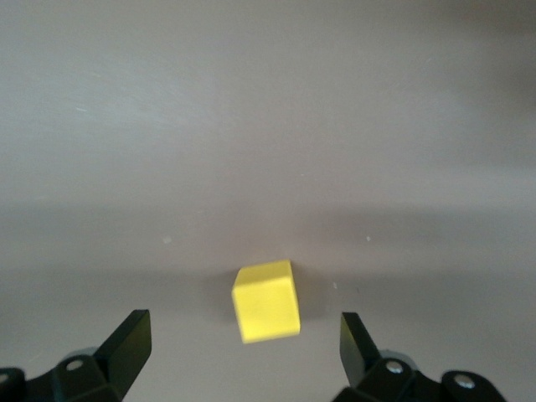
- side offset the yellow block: right by 0.01 meters
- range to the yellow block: 0.27 meters
